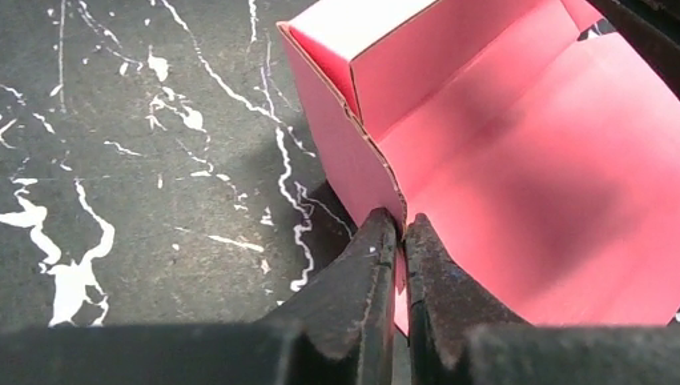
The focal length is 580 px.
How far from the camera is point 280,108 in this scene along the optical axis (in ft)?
0.683

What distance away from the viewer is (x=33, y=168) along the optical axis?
0.613 ft

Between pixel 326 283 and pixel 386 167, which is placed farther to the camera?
pixel 386 167

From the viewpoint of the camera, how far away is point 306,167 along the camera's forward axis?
0.205 m

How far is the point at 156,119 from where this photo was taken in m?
0.198

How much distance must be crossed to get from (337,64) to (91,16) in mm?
114

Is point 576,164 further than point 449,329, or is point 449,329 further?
point 576,164

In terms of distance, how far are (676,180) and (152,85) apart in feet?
0.690

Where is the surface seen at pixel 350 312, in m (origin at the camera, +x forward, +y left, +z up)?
(0.085, -0.002, -0.017)

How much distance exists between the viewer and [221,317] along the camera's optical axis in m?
0.187

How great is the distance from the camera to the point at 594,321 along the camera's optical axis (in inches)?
8.23

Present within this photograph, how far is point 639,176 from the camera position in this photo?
0.226m

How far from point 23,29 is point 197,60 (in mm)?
54

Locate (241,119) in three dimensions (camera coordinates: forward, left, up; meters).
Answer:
(0.204, 0.033, 0.026)

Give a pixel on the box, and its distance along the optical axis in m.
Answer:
[550,153], 0.221 m

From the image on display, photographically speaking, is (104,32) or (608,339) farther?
(104,32)

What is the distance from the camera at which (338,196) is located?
0.201 m

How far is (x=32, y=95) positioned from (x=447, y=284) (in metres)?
0.156
